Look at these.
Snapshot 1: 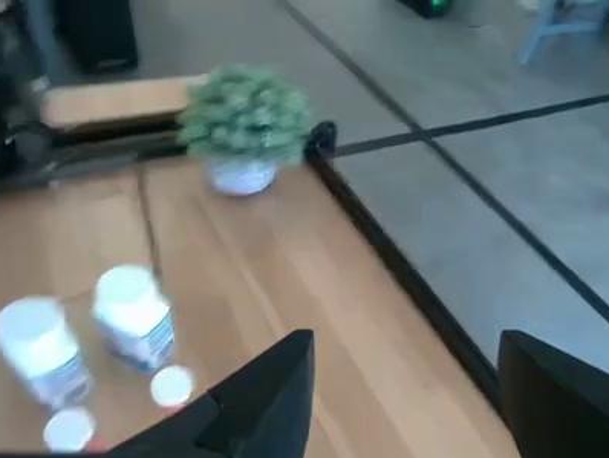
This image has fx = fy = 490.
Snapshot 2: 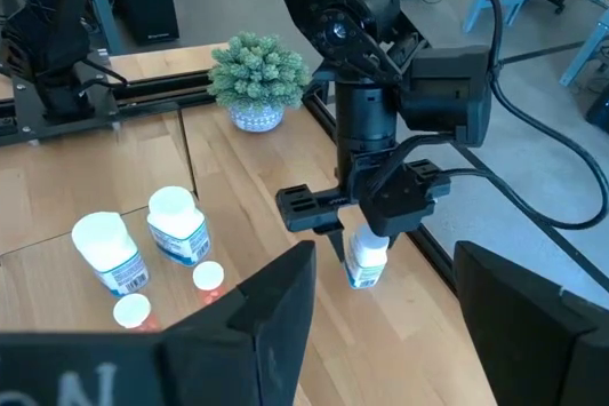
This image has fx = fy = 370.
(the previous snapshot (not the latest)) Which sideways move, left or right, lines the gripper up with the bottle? Left
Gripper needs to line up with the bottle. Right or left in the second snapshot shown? Left
